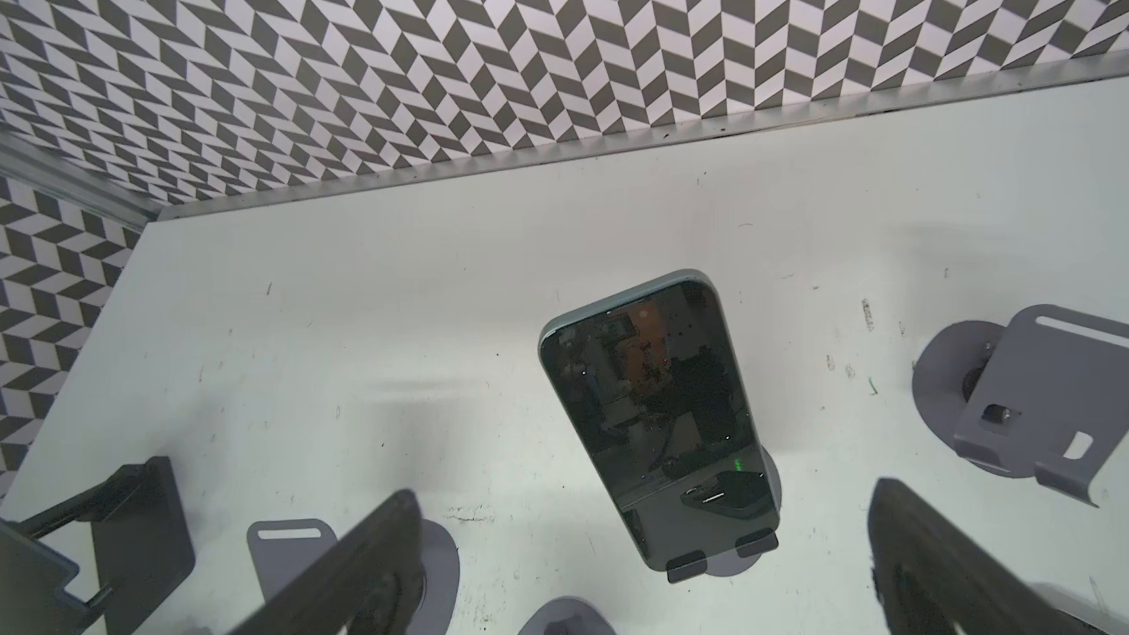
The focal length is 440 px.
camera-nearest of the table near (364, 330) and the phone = The phone.
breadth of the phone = 67 millimetres.
